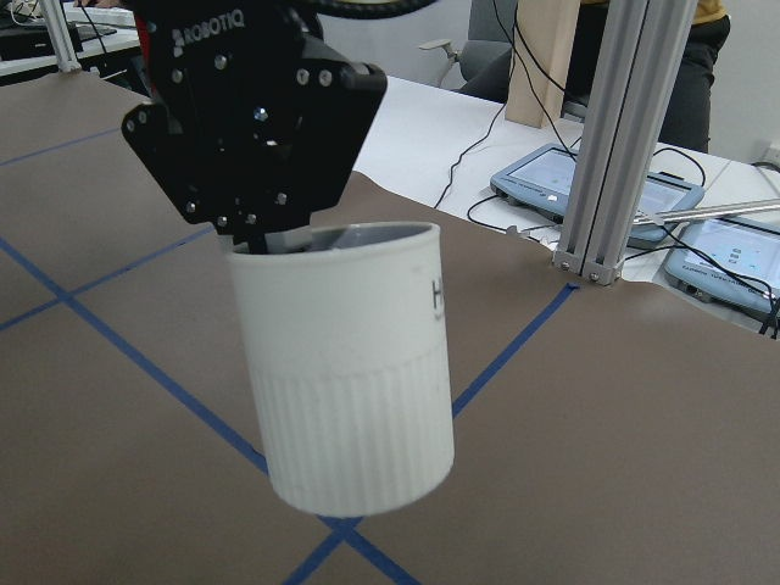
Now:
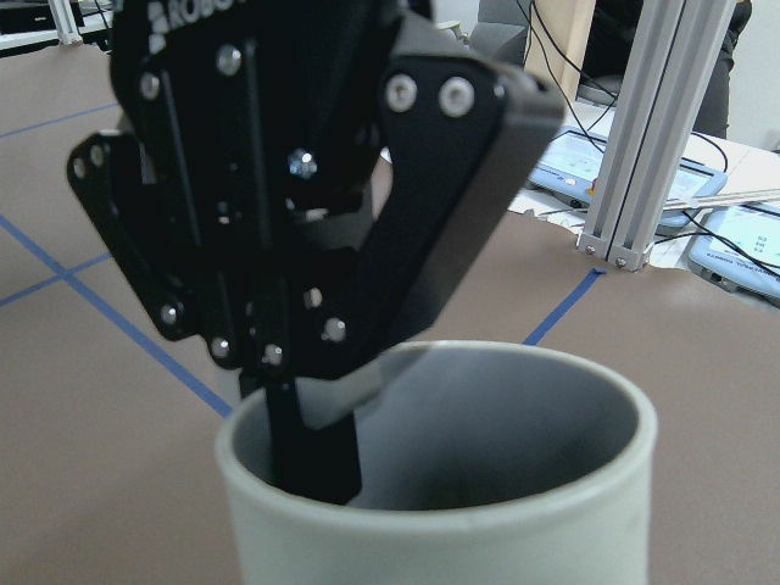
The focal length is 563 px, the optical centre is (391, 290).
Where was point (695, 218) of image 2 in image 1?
[672, 232]
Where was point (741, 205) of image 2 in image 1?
[717, 218]
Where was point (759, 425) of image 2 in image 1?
[720, 431]
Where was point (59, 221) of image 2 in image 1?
[59, 245]
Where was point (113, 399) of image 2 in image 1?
[112, 415]
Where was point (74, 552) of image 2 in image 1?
[76, 558]
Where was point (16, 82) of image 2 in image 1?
[17, 109]
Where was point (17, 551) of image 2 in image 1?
[22, 558]
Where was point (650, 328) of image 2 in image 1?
[620, 340]
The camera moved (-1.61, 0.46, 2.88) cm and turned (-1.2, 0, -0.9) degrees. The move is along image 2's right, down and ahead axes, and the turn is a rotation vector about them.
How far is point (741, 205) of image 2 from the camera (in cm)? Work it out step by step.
In image 1: (717, 218)
Lens distortion: small
Without the rotation = (717, 218) rotated by (1.2, 0, 0.9) degrees = (719, 211)
Disparity in x = 719 − 741 = -22 px
Pixels from centre = 719 − 391 = 328 px
Depth = (focal length × move right − pixels from centre × move ahead) / disparity = (563 × (-1.61) − 328 × 2.88) / (-22) = (-906.43 − 944.64) / (-22) = -1851.07 / (-22) = 84.1 cm
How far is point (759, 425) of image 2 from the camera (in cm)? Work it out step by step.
In image 1: (720, 431)
Lens distortion: small
Without the rotation = (720, 431) rotated by (1.2, 0, 0.9) degrees = (716, 424)
Disparity in x = 716 − 759 = -43 px
Pixels from centre = 716 − 391 = 325 px
Depth = (focal length × move right − pixels from centre × move ahead) / disparity = (563 × (-1.61) − 325 × 2.88) / (-43) = (-906.43 − 936) / (-43) = -1842.43 / (-43) = 42.8 cm
